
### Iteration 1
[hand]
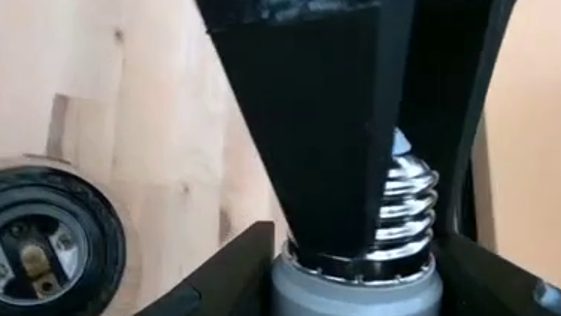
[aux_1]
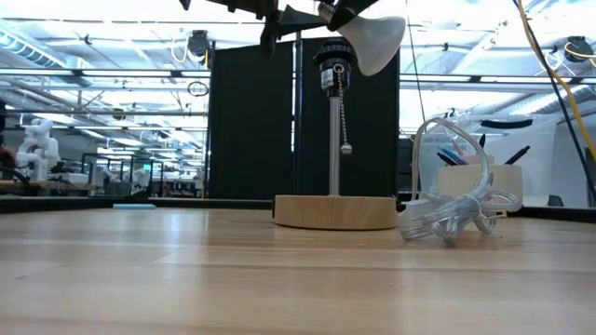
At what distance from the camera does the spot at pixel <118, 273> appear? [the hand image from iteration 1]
15.4 centimetres.

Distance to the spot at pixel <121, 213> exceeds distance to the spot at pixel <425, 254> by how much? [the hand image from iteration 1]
26.5 centimetres.


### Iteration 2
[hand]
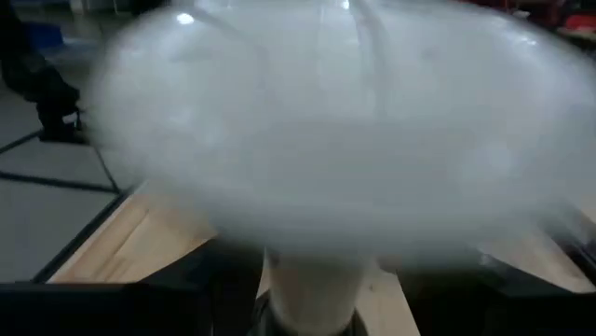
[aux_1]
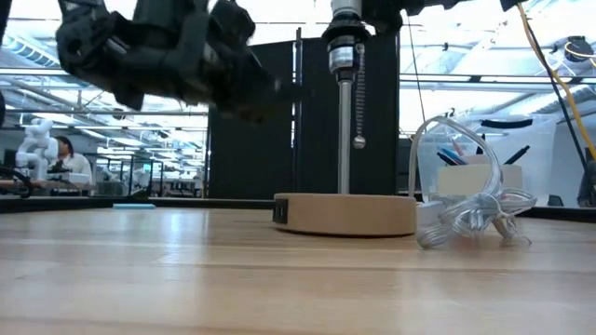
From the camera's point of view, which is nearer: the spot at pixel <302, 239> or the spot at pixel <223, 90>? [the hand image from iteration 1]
The spot at pixel <302, 239>.

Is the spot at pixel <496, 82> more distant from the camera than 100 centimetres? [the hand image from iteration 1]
No.


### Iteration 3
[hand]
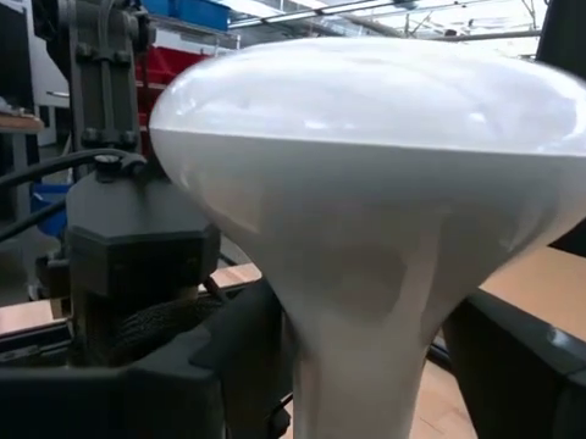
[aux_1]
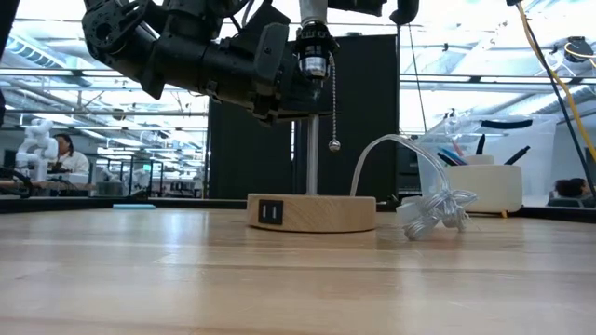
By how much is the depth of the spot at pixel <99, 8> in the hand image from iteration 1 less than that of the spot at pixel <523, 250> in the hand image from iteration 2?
8.9 centimetres.

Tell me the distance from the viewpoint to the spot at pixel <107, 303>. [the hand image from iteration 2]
3.4 centimetres.

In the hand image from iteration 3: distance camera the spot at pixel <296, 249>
7.1 centimetres.

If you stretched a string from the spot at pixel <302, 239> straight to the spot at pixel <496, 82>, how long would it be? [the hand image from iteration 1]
56.5 centimetres.

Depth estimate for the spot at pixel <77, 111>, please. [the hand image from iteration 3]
28.3 centimetres.

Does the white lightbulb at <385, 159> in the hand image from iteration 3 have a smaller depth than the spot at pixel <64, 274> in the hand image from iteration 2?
Yes.

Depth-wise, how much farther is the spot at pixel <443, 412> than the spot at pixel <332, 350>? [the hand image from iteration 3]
36.3 centimetres.

